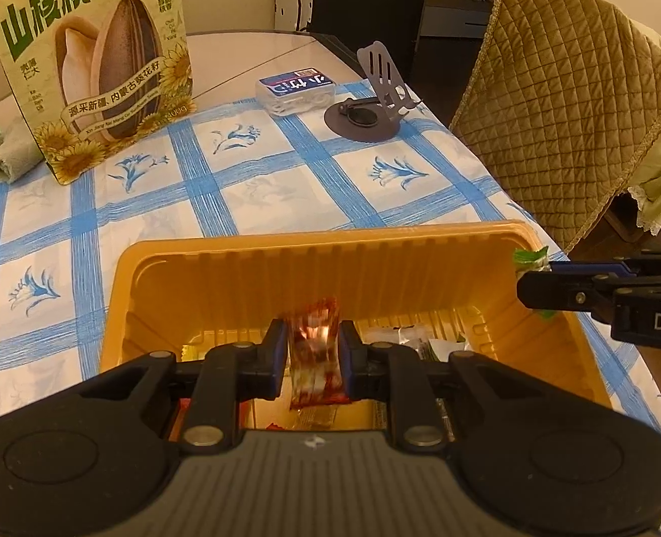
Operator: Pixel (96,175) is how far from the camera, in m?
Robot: 0.326 metres.
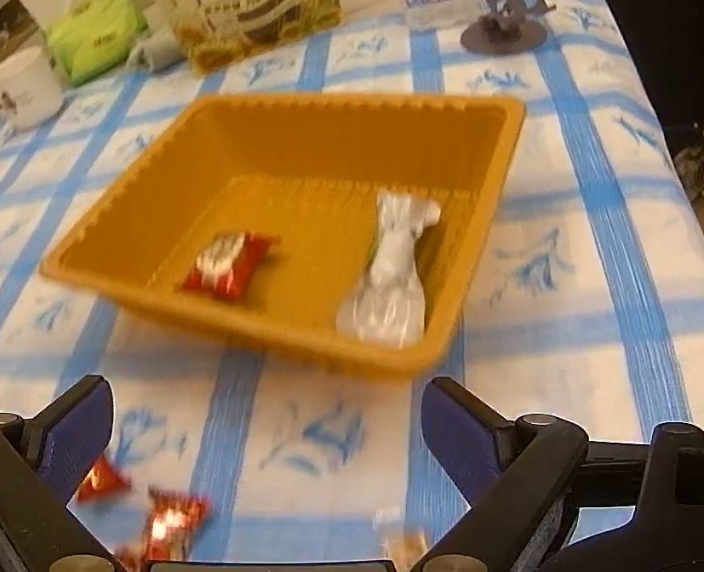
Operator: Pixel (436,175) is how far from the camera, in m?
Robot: 0.443 metres.
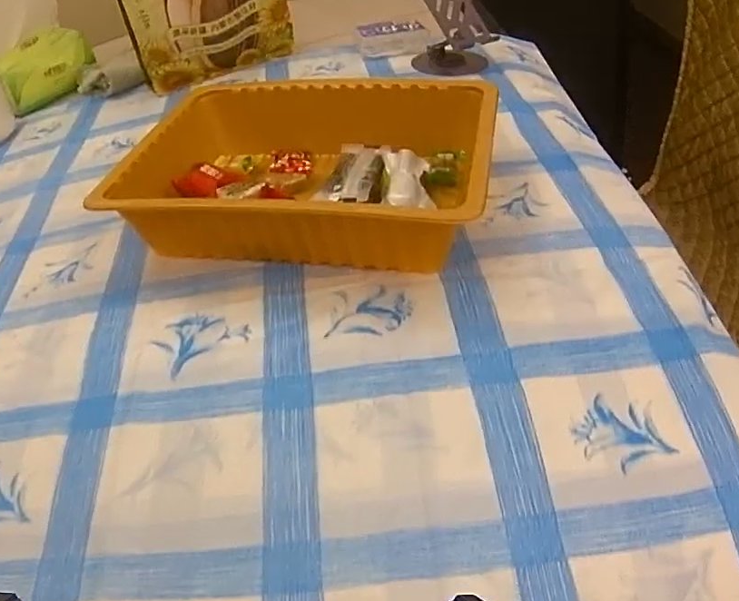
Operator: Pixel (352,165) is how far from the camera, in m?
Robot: 0.532 metres.
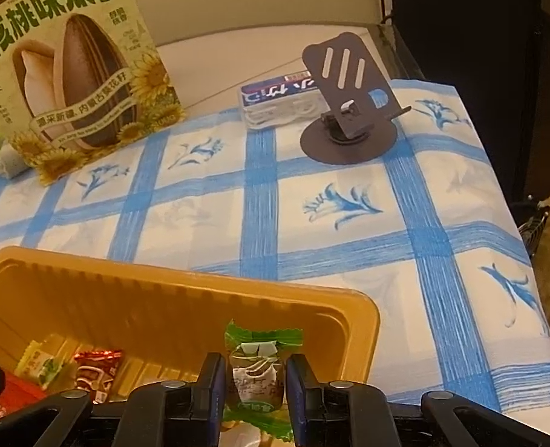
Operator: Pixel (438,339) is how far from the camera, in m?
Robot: 0.241 metres.
